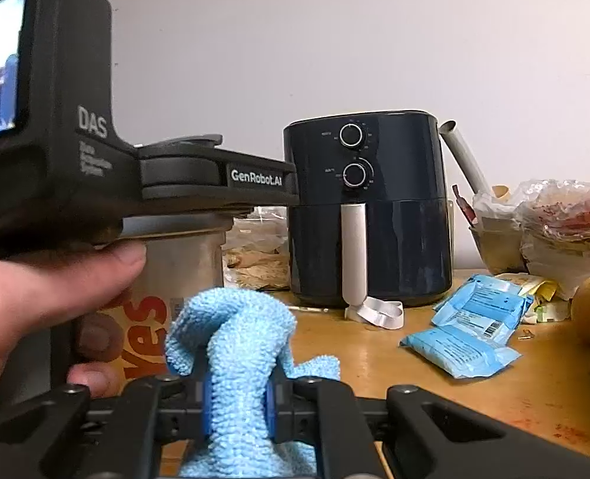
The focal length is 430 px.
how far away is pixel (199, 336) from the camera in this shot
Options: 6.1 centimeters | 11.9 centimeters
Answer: 11.9 centimeters
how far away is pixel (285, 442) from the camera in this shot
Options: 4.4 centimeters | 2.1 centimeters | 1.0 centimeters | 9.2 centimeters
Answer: 9.2 centimeters
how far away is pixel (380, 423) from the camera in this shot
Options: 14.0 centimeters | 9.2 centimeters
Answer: 9.2 centimeters
